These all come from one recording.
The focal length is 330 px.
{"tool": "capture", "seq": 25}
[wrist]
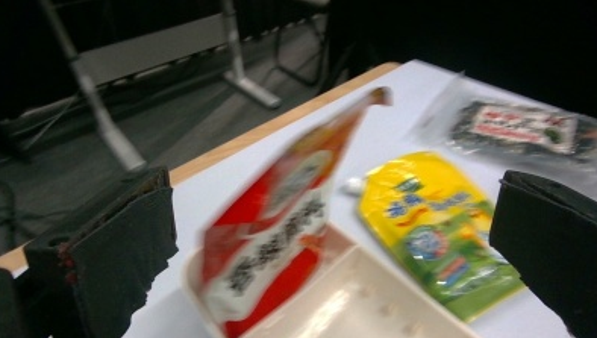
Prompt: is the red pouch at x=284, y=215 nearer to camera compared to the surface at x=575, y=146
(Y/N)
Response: Y

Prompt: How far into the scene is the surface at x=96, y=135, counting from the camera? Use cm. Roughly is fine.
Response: 161

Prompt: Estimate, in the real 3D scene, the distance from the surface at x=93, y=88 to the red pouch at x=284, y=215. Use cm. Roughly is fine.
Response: 153

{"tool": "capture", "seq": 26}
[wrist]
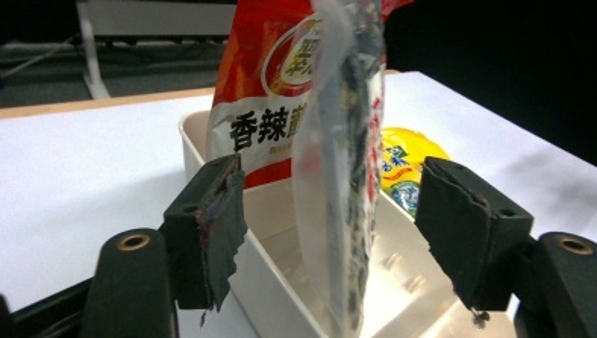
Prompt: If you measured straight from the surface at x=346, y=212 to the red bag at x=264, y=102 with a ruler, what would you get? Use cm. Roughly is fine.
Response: 12

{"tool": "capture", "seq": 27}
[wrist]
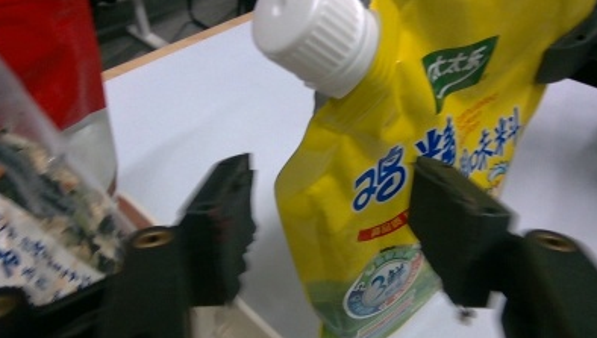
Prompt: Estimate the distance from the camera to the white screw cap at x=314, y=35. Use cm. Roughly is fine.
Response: 8

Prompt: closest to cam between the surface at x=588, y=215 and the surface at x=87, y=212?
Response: surface at x=87, y=212

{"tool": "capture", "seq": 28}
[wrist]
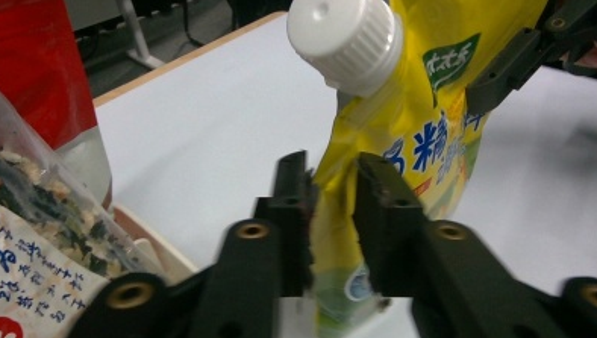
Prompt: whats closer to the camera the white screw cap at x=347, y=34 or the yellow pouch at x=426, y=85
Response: white screw cap

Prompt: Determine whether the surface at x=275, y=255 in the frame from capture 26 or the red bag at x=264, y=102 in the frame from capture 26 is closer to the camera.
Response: red bag at x=264, y=102 in the frame from capture 26

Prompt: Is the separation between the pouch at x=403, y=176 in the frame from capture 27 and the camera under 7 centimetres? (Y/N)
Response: N

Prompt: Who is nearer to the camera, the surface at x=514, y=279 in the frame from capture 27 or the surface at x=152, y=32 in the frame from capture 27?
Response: surface at x=514, y=279 in the frame from capture 27

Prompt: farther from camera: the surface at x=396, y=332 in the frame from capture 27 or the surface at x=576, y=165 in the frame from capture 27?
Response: surface at x=576, y=165 in the frame from capture 27

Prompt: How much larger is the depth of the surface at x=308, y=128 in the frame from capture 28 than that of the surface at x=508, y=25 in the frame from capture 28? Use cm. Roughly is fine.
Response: 20

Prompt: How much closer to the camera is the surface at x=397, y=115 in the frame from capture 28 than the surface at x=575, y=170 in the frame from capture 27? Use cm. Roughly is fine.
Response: 20

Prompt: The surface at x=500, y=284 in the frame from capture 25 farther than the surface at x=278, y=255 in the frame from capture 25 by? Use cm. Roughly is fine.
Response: 5

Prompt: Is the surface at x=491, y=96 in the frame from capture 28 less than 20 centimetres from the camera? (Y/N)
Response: Y

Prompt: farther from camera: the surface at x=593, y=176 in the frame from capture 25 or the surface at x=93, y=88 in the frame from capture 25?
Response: surface at x=93, y=88 in the frame from capture 25

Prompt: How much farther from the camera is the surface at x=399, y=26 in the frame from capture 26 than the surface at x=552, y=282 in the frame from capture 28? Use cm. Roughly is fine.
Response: 95

